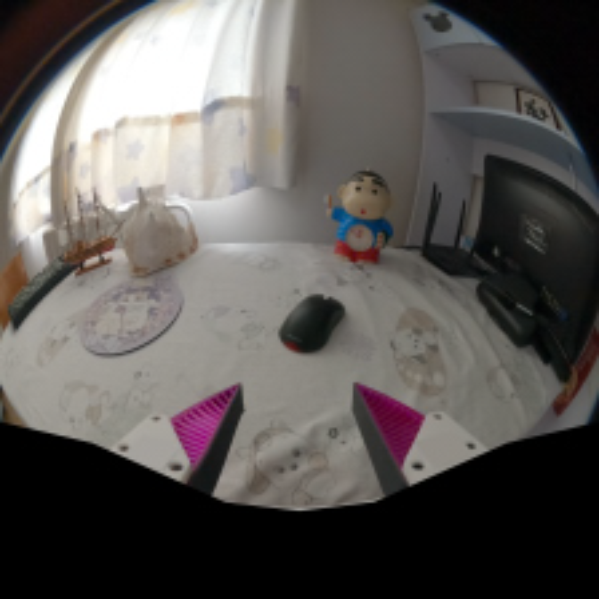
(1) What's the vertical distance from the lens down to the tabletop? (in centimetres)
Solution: About 23.2 cm.
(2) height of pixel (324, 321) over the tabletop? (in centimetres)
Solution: About 2.0 cm.
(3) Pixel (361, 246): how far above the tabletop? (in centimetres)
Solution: About 4.4 cm.
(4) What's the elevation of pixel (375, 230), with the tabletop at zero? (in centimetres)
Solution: About 8.9 cm.
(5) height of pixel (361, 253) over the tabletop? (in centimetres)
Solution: About 2.6 cm.
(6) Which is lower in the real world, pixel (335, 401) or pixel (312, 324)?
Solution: Pixel (335, 401).
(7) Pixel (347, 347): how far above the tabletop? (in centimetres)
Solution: About 0.0 cm.
